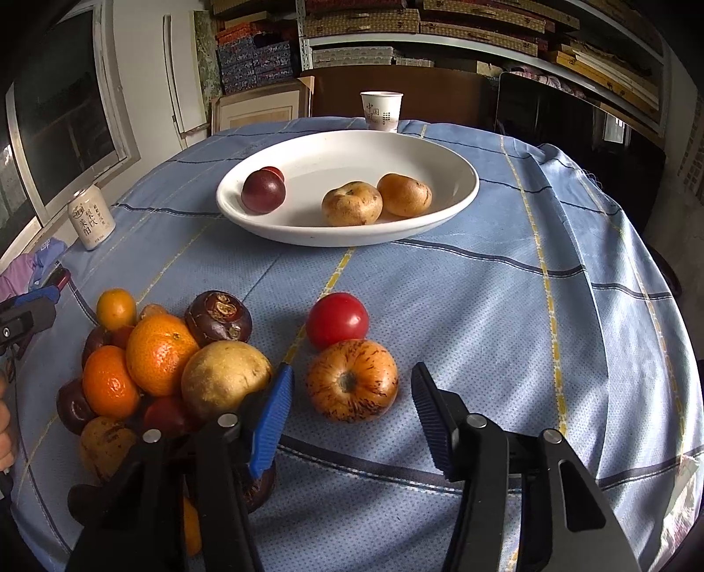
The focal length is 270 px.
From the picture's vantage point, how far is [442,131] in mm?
430

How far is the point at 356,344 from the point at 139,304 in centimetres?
19.5

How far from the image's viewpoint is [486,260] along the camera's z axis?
0.626ft

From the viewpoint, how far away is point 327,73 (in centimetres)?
96.0

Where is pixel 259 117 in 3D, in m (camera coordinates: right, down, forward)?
(-0.493, -0.952, 1.117)

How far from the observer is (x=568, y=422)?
4.01 inches

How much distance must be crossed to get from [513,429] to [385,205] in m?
0.176

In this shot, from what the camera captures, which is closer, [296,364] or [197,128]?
[296,364]

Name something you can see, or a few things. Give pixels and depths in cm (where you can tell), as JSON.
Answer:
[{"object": "speckled orange fruit", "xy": [352, 381], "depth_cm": 10.7}, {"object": "white oval plate", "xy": [335, 163], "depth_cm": 31.0}, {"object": "red tomato", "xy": [337, 320], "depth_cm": 13.3}, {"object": "pale drink can", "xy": [90, 216]}, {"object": "dark red plum", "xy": [263, 192], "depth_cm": 20.9}, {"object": "paper cup", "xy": [382, 110], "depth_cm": 37.0}]

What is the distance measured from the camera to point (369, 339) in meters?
0.152

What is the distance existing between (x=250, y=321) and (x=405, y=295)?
0.097 meters

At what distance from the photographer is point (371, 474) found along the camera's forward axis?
10.3 centimetres

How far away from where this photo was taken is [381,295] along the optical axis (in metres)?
0.173

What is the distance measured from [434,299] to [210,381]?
13.6 centimetres

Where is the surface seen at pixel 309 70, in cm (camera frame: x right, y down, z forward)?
(-21.6, -113.0, 96.5)

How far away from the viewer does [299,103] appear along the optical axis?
1.041m

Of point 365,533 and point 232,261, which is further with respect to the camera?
point 232,261

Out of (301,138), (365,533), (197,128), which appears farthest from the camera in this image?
(197,128)
